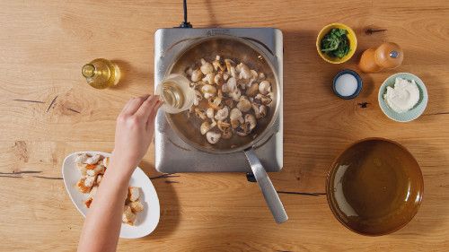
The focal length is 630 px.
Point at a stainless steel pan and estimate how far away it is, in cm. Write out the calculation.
Pixel: (236, 143)
Opposite edges: (207, 37), (277, 221)
Size in the image = sqrt((277 - 207)^2 + (221 - 37)^2) = 197 px
Physical size: about 44.1 cm
Distance from the camera = focal length * physical size / size in the image = 630 * 44.1 / 197 = 141.0 cm
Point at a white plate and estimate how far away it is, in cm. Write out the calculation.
Pixel: (136, 180)
Opposite edges: (62, 169), (158, 218)
Size in the image = sqrt((158 - 62)^2 + (218 - 169)^2) = 108 px
Physical size: about 25.9 cm
Distance from the camera = focal length * physical size / size in the image = 630 * 25.9 / 108 = 151.1 cm
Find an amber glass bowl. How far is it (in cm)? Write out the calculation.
Pixel: (374, 186)
Opposite edges: (345, 226), (404, 148)
Size in the image = sqrt((404 - 345)^2 + (226 - 148)^2) = 98 px
Physical size: about 23.0 cm
Distance from the camera = focal length * physical size / size in the image = 630 * 23.0 / 98 = 147.9 cm
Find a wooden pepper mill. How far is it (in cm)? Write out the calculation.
Pixel: (382, 57)
Opposite edges: (358, 65), (402, 51)
Size in the image = sqrt((402 - 358)^2 + (65 - 51)^2) = 46 px
Physical size: about 10.2 cm
Distance from the camera = focal length * physical size / size in the image = 630 * 10.2 / 46 = 139.7 cm
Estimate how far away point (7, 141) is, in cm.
155.9
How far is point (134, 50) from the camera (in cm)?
152.7
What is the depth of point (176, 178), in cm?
152.2
